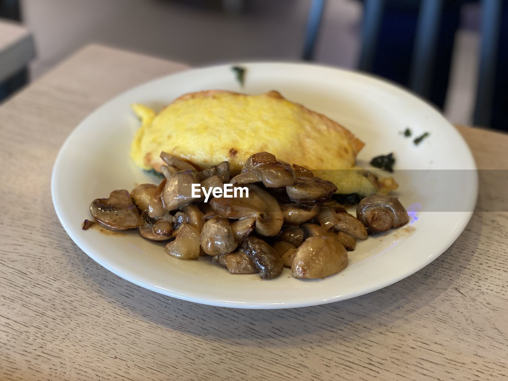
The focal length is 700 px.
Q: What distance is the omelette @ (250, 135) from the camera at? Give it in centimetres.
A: It's about 45.8 centimetres away.
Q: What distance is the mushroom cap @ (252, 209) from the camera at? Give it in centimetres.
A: It's about 38.7 centimetres away.
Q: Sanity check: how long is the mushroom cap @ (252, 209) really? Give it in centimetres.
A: Best guess, 4.1 centimetres.
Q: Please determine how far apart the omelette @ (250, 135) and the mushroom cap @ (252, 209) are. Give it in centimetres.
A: Best guess: 8.5 centimetres.
